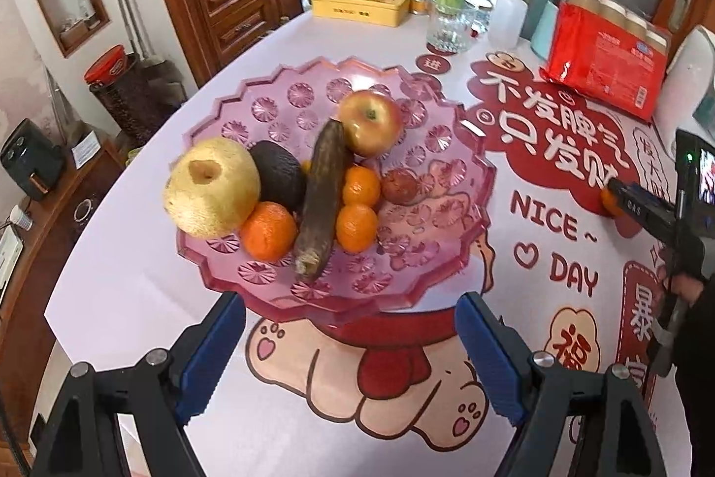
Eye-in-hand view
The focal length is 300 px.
Operator: If a sensor reports each object's distance from the lens in meters, which reading would be lower, the yellow pear or the small brown fruit at (399, 187)?
Robot: the yellow pear
Operator: Is pulling the avocado to the left in the photo a way to move it away from the small brown fruit at (399, 187)?
Robot: yes
Operator: For the slowest grab of the yellow pear, should the gripper parked at the right or left edge of the picture be used?
Robot: right
Operator: Looking through the camera, which side of the dark banana does the yellow pear not sit on, right or left?
Robot: right
